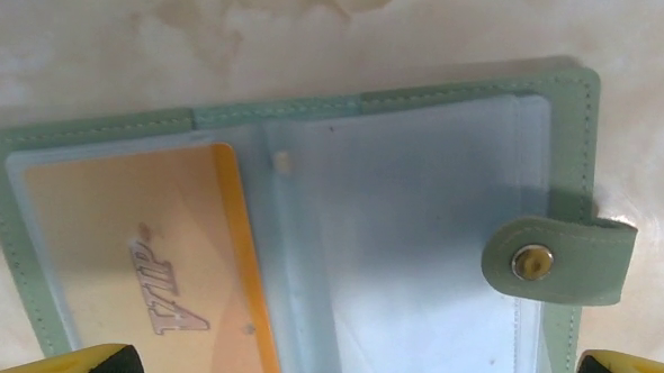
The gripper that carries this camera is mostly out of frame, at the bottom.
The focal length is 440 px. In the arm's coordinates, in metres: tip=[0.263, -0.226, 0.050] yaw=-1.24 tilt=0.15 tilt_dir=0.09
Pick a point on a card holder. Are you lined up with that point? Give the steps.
Card holder: at (428, 261)
Spot straight below the gripper: (351, 285)
Offset right in the image ≈ 0.022 m
Offset up in the image ≈ 0.008 m
Image right, in the arm's axes = (cos(yaw), sin(yaw)) = (cos(-1.24), sin(-1.24)) = (0.325, -0.946)
Image up, in the arm's axes = (-sin(yaw), cos(yaw)) = (0.946, 0.325)
Move = offset right × image right + offset up × image up = 0.022 × (0.325, -0.946) + 0.008 × (0.946, 0.325) = (0.015, -0.018) m
Target = tip + move = (0.263, -0.226) + (0.015, -0.018) = (0.278, -0.244) m
Length of the move = √(0.015² + (-0.018)²) = 0.023 m
Lined up (within 0.02 m)? 0.023 ≥ 0.02, so no
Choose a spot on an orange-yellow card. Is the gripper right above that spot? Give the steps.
Orange-yellow card: at (147, 273)
Spot straight below the gripper: (351, 285)
Offset right in the image ≈ -0.060 m
Offset up in the image ≈ 0.004 m
Image right, in the arm's axes = (cos(yaw), sin(yaw)) = (cos(-1.24), sin(-1.24)) = (0.325, -0.946)
Image up, in the arm's axes = (-sin(yaw), cos(yaw)) = (0.946, 0.325)
Move = offset right × image right + offset up × image up = -0.060 × (0.325, -0.946) + 0.004 × (0.946, 0.325) = (-0.016, 0.058) m
Target = tip + move = (0.263, -0.226) + (-0.016, 0.058) = (0.247, -0.168) m
Length of the move = √((-0.016)² + 0.058²) = 0.060 m
Lined up (within 0.02 m)? 0.060 ≥ 0.02, so no
